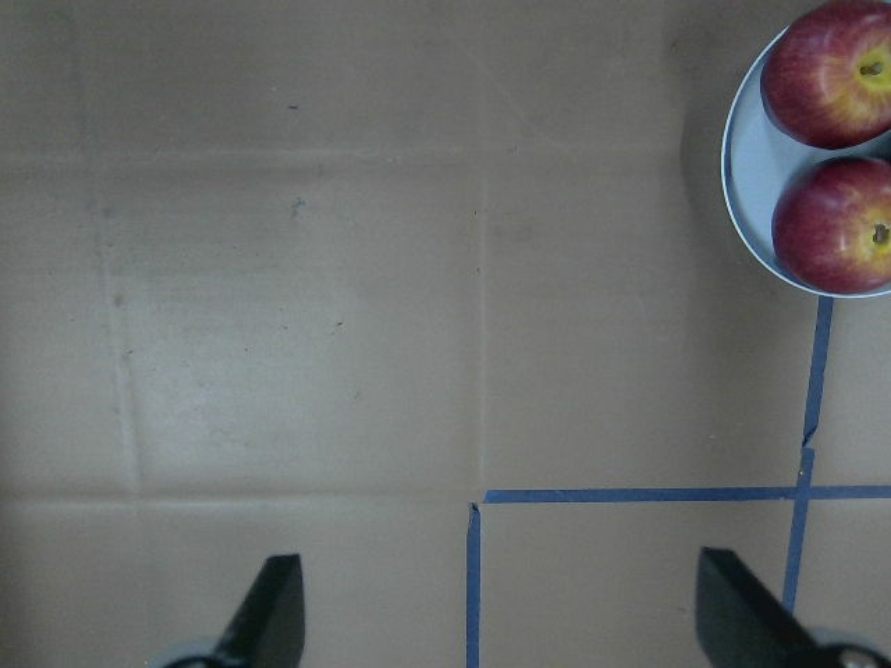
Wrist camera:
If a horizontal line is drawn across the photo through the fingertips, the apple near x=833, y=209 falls above it.
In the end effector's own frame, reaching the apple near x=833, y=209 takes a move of 20.1 cm right, 10.4 cm up and 21.2 cm forward.
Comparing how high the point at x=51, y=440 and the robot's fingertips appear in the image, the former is higher.
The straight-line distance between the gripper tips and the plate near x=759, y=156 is 35.0 cm.
